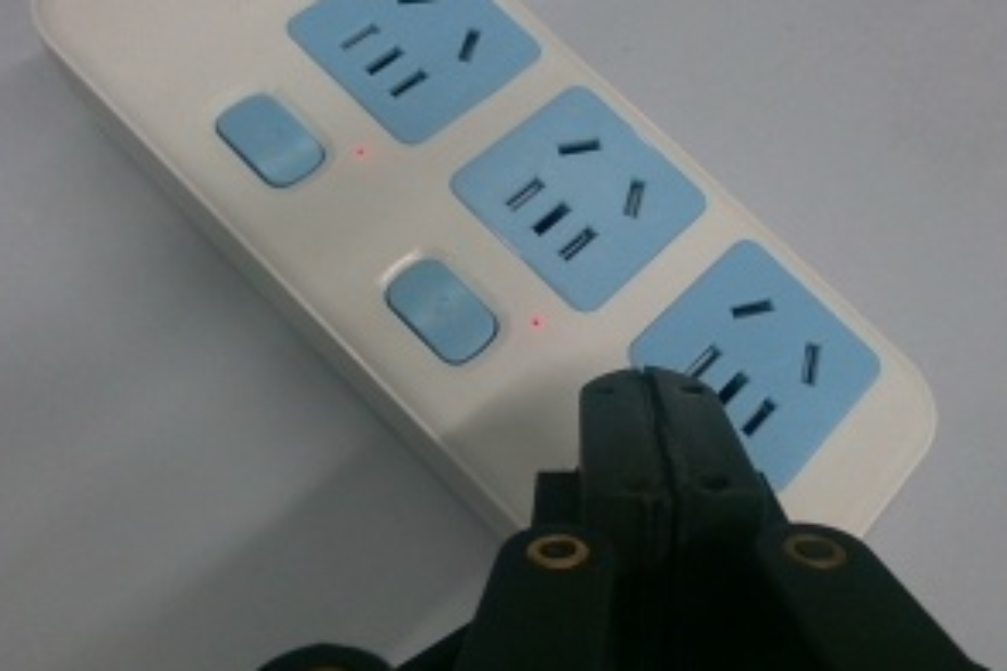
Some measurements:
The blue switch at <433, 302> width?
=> 11 mm.
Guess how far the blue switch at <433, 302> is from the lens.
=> 122 mm.
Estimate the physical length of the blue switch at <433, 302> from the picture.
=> 19 mm.
